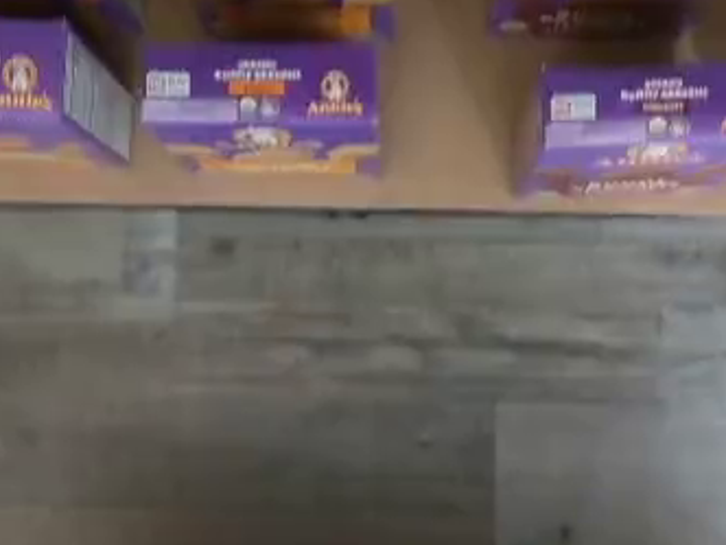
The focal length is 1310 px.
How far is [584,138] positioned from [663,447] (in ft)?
1.109

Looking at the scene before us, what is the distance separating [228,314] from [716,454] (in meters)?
0.378

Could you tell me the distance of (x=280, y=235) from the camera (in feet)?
3.307

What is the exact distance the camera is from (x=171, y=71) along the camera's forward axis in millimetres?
756

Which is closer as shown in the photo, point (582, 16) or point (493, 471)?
point (582, 16)

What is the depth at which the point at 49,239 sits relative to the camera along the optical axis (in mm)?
1014

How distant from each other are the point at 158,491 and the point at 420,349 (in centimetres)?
22.5

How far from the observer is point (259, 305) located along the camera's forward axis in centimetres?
100.5

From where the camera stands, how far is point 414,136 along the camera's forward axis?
3.066 ft

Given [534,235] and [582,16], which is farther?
[534,235]

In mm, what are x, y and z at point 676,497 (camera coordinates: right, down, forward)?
(231, 166, 983)

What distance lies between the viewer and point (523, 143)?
0.846 metres

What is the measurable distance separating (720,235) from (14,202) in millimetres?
527

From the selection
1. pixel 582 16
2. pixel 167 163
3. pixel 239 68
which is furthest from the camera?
pixel 167 163

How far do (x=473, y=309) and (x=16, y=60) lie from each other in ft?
1.320

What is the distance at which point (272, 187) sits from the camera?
93.9 centimetres

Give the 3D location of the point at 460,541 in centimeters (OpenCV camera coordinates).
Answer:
(7.2, 20.0, 98.8)

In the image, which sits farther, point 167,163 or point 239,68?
point 167,163

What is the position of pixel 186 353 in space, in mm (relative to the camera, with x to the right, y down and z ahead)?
(-134, 62, 1005)

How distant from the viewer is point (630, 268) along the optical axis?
0.994 m

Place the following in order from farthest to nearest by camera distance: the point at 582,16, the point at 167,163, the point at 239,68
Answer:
the point at 167,163 > the point at 582,16 > the point at 239,68

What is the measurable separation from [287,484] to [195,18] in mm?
351

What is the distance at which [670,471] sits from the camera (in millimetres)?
984
